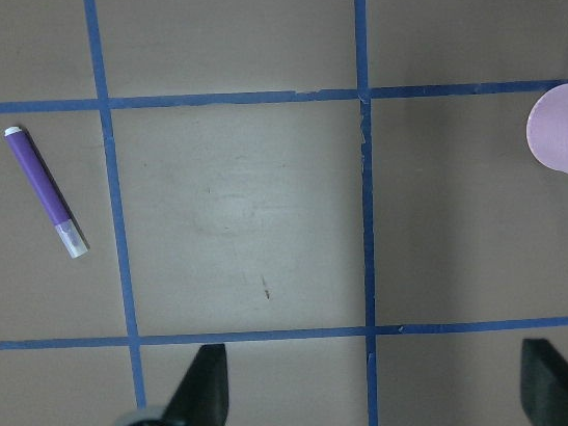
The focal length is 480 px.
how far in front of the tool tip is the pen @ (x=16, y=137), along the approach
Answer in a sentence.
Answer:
To be level with the pen @ (x=16, y=137), the gripper must still advance 287 mm.
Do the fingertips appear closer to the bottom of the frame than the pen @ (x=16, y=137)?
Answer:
Yes.
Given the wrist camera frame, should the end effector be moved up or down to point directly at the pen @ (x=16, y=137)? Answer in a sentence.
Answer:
Pointing the TCP at the pen @ (x=16, y=137) means moving it in the image up.
